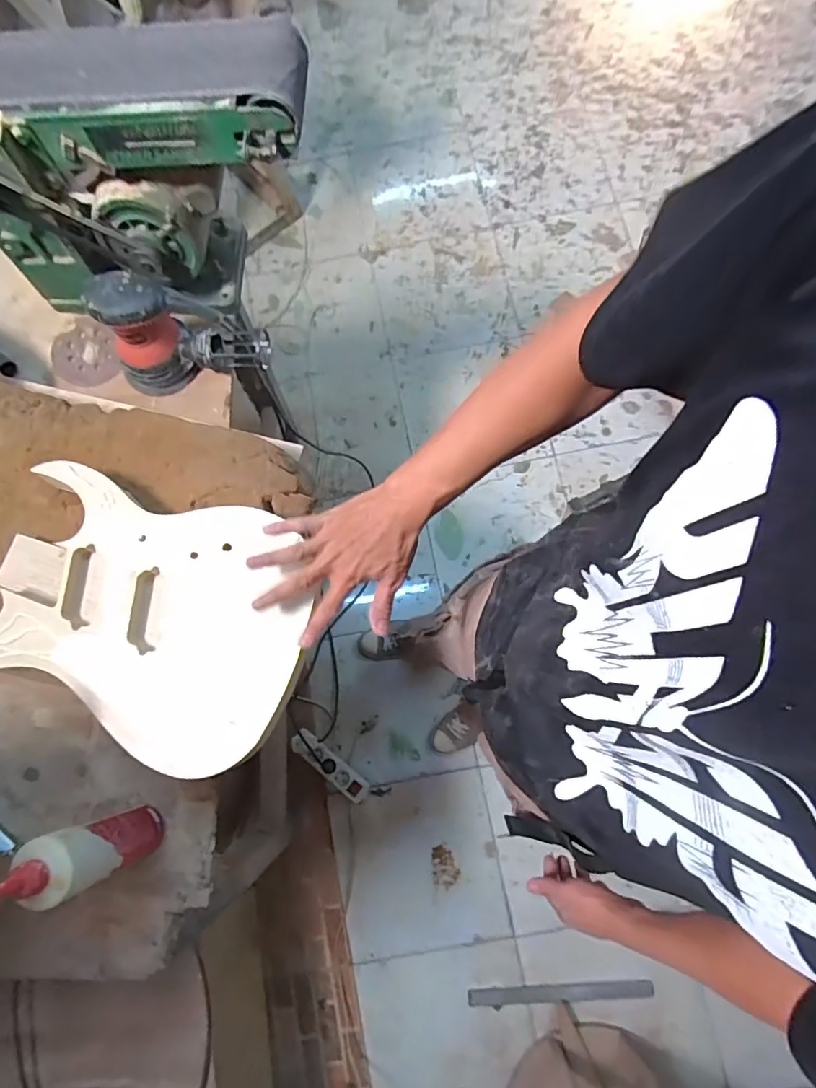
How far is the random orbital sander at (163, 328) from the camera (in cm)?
73.9
